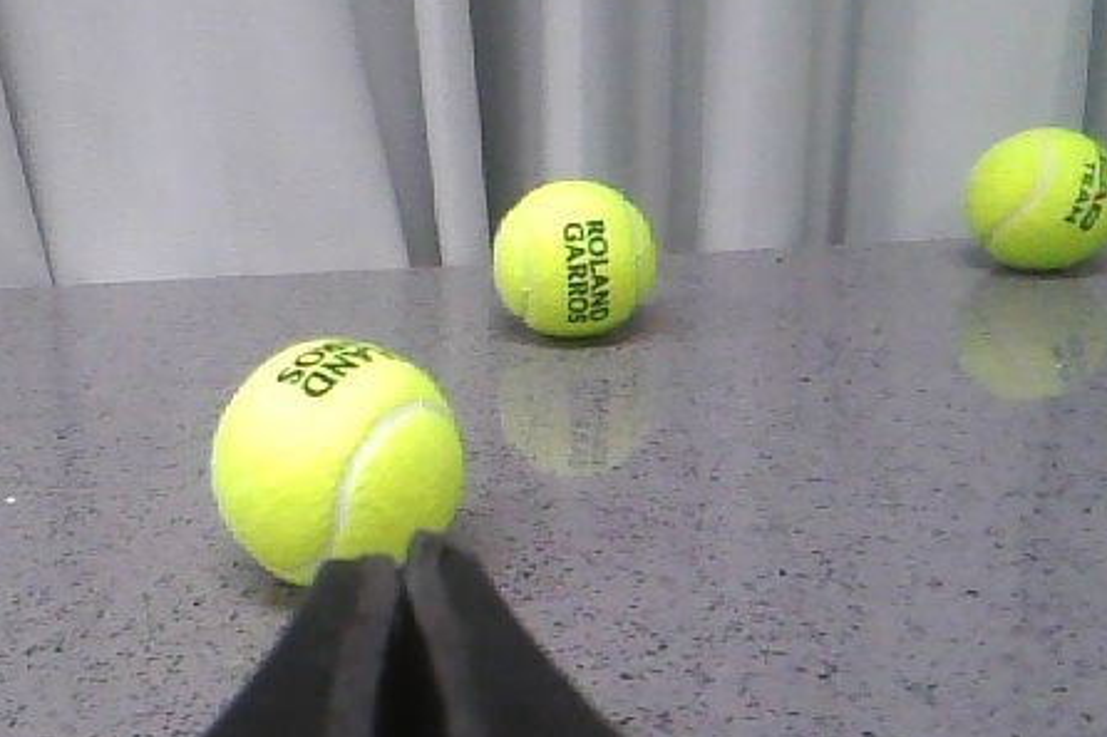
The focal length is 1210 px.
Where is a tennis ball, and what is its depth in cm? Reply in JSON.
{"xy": [336, 445], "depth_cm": 30.1}
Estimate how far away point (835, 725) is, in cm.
26.5
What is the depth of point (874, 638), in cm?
29.5
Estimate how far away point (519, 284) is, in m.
0.509
